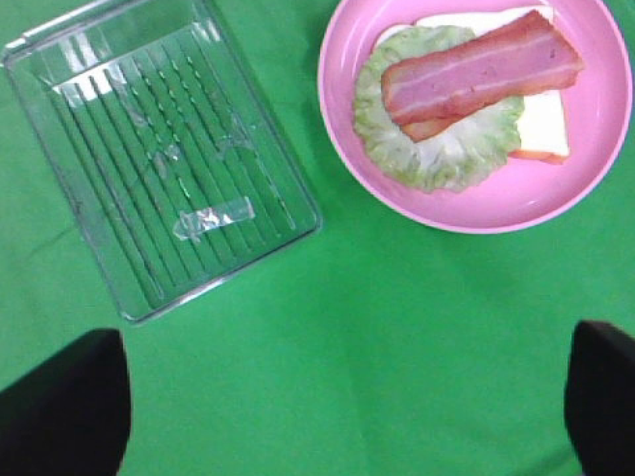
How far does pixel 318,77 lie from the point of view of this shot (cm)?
About 45.6 cm from the camera.

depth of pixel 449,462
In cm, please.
Roughly 43.0 cm.

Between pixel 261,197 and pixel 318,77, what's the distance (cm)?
About 9.5 cm apart.

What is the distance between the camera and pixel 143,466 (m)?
Roughly 0.431 m from the viewpoint.

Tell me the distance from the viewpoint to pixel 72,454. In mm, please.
Pixel 72,454 sits about 101 mm away.

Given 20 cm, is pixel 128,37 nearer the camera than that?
No

